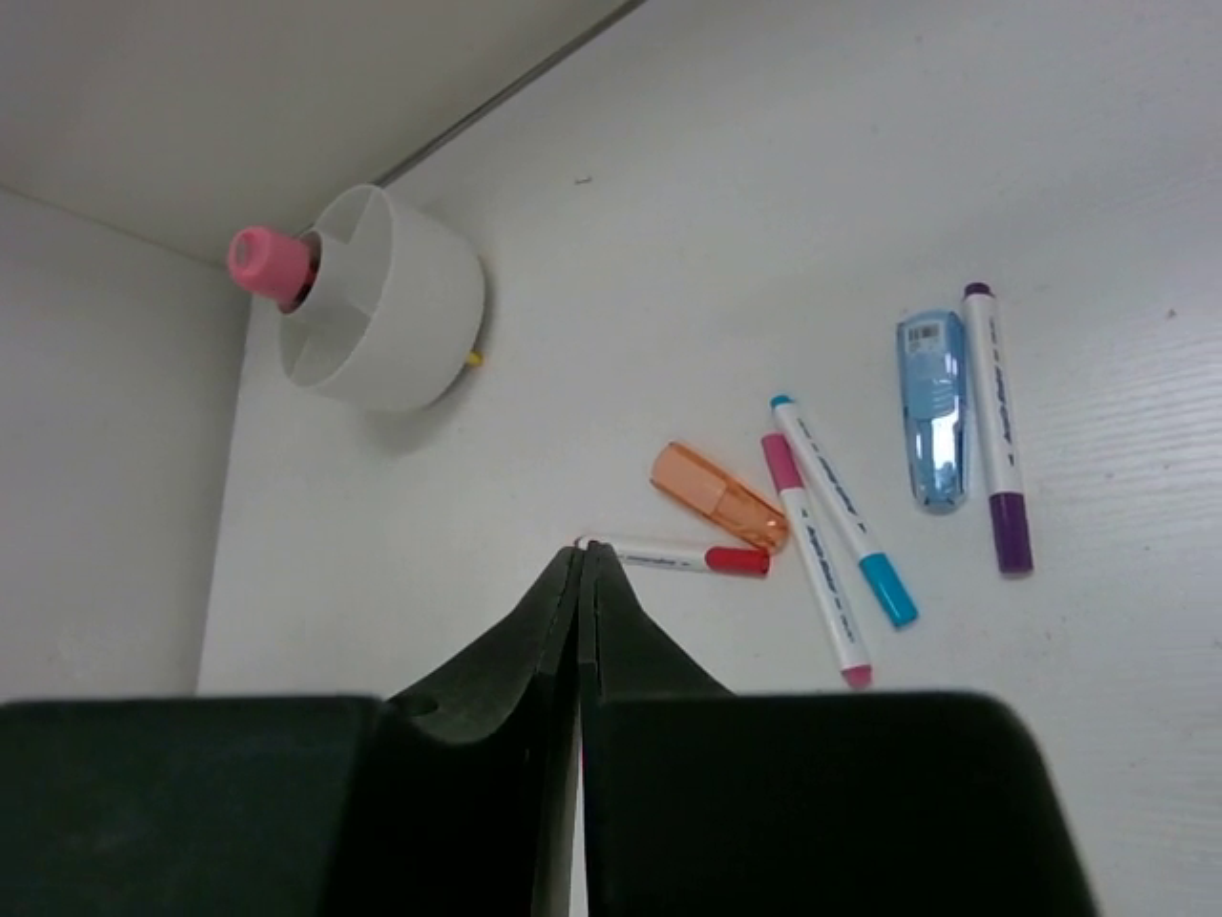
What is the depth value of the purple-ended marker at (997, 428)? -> 12.0 inches
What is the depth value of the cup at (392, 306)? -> 19.0 inches
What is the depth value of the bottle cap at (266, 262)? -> 18.7 inches
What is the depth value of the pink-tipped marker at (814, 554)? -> 13.6 inches
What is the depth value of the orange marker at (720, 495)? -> 15.0 inches
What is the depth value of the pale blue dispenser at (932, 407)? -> 12.6 inches
